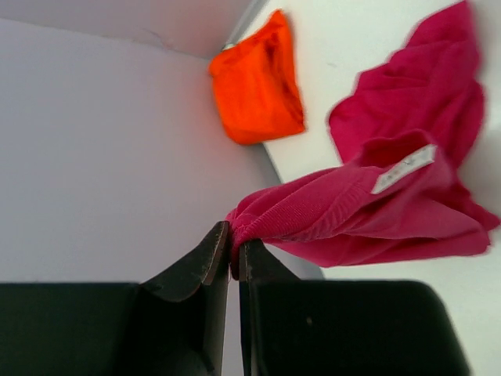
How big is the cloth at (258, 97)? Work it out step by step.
Real span ≈ 19.4 cm
Edges: (247, 38), (267, 140)
Apparent span = sqrt((267 - 247)^2 + (140 - 38)^2) = 104 px
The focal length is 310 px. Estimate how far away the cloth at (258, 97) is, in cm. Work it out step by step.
Depth = focal length * real span / apparent span = 310 * 19.4 / 104 = 57.8 cm
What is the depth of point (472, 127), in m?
0.345
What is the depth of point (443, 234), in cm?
30.0
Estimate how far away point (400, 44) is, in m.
0.405
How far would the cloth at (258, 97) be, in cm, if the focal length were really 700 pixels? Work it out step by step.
Depth = focal length * real span / apparent span = 700 * 19.4 / 104 = 130.6 cm
